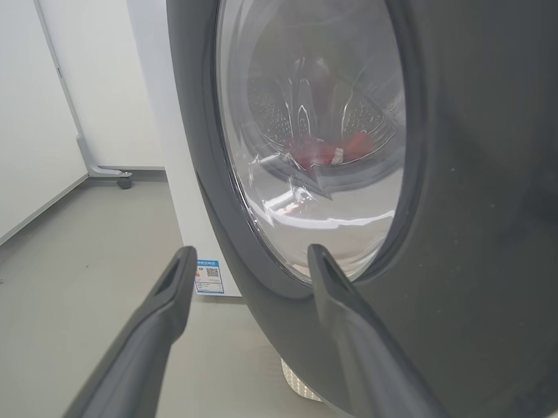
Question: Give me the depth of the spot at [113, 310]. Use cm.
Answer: Close to 60 cm.

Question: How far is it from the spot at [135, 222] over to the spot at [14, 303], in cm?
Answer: They're about 36 cm apart.

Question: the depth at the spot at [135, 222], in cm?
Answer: Somewhere near 86 cm.

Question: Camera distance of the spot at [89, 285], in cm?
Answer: I'd say 65 cm.

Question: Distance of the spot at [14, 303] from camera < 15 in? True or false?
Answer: false

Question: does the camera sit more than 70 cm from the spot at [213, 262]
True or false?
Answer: false

